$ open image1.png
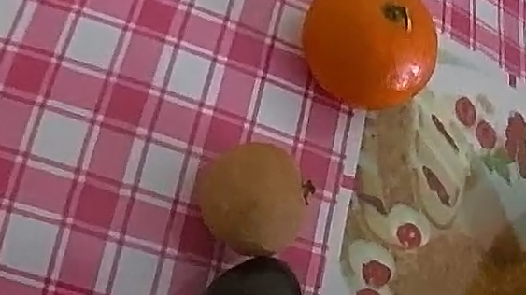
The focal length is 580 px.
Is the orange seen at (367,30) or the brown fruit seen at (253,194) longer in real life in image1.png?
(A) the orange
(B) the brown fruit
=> (A) the orange
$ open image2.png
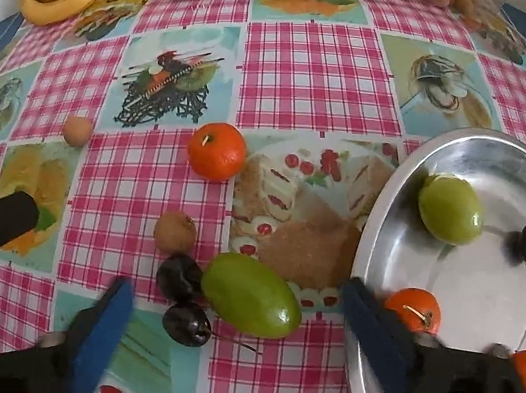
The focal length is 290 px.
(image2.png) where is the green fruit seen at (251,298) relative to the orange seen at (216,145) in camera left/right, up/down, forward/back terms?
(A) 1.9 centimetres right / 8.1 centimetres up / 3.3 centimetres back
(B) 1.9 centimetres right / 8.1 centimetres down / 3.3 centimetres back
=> (B) 1.9 centimetres right / 8.1 centimetres down / 3.3 centimetres back
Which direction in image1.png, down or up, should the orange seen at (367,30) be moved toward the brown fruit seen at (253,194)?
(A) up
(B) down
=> (B) down
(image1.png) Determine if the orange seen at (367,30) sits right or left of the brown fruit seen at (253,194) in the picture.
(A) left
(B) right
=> (B) right
